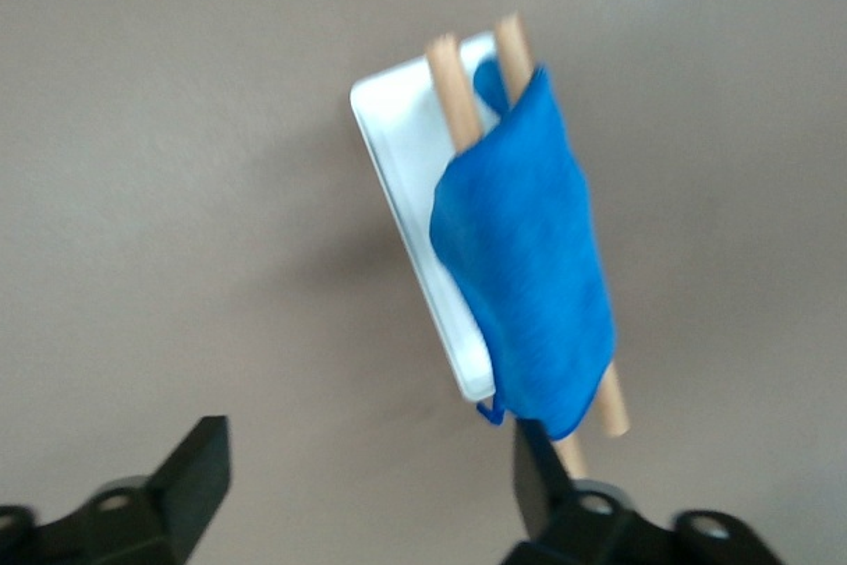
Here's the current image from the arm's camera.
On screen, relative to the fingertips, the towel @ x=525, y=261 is higher.
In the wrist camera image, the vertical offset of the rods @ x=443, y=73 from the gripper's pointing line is 131 mm up.
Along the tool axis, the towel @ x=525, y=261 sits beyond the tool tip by 86 mm.
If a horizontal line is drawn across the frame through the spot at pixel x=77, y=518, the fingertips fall above it.
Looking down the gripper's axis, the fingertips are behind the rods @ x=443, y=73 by 73 mm.
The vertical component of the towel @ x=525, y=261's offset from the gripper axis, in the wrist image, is 51 mm up.
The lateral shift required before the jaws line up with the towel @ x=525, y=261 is 65 mm right.
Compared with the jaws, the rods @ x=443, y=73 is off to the right.
